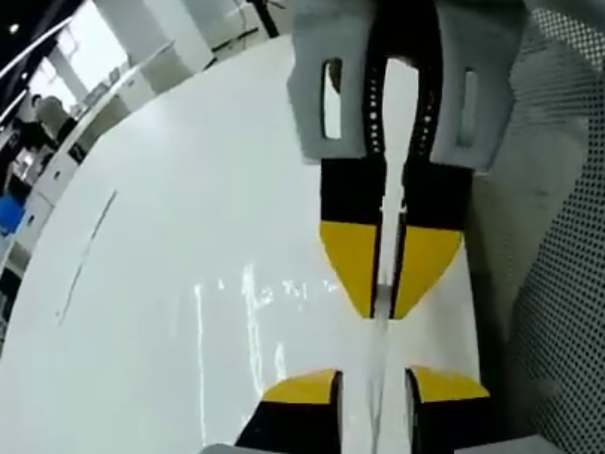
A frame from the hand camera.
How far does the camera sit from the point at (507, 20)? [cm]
7.1
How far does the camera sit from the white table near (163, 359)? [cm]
25.6
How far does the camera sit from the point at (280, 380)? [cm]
19.7
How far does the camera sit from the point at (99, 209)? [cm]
55.7
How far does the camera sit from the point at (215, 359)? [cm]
23.0
